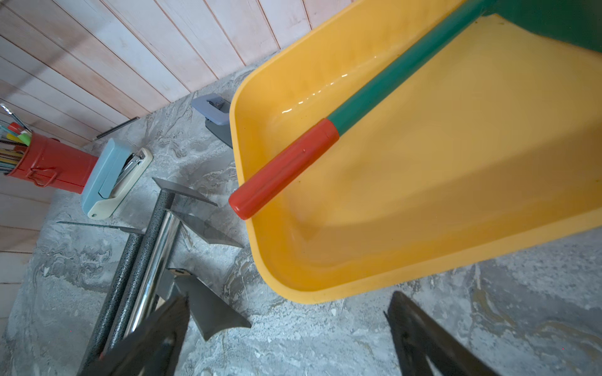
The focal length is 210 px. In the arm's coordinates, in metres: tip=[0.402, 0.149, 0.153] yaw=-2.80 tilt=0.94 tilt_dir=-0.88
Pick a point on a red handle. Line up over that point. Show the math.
Red handle: at (289, 163)
Where the gripper would land: (327, 297)
Offset right in the picture ≈ -0.023 m
Offset up in the picture ≈ 0.097 m
Picture right, in the arm's axes = (cos(yaw), sin(yaw)) = (cos(-2.80), sin(-2.80)) = (-0.942, -0.335)
Picture up, in the arm's axes = (-sin(yaw), cos(yaw)) = (0.335, -0.942)
Move = offset right * picture right + offset up * picture up = -0.023 * (-0.942, -0.335) + 0.097 * (0.335, -0.942) = (0.054, -0.084) m
New position = tip + move = (0.402, 0.149) + (0.054, -0.084) = (0.456, 0.065) m
Length of the move = sqrt(0.054^2 + (-0.084)^2) = 0.100 m
Lined up before moving (within 0.02 m)? 0.100 >= 0.02, so no
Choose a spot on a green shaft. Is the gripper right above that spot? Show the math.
Green shaft: at (419, 54)
Where the gripper would land: (327, 297)
Offset right in the picture ≈ 0.099 m
Offset up in the picture ≈ 0.205 m
Picture right, in the arm's axes = (cos(yaw), sin(yaw)) = (cos(-2.80), sin(-2.80)) = (-0.942, -0.335)
Picture up, in the arm's axes = (-sin(yaw), cos(yaw)) = (0.335, -0.942)
Move = offset right * picture right + offset up * picture up = 0.099 * (-0.942, -0.335) + 0.205 * (0.335, -0.942) = (-0.025, -0.226) m
New position = tip + move = (0.402, 0.149) + (-0.025, -0.226) = (0.377, -0.077) m
Length of the move = sqrt((-0.025)^2 + (-0.226)^2) = 0.227 m
Lined up (within 0.02 m)? 0.227 >= 0.02, so no
